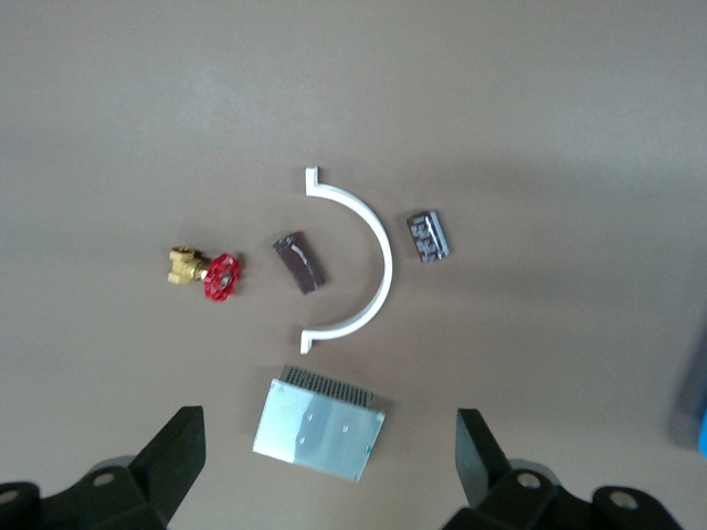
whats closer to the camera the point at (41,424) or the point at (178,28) The point at (178,28).
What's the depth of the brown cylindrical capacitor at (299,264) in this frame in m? 0.438 metres.
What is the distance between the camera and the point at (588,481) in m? 0.521 metres.
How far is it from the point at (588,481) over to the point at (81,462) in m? 0.648 metres.
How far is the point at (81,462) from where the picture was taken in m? 0.557 metres.
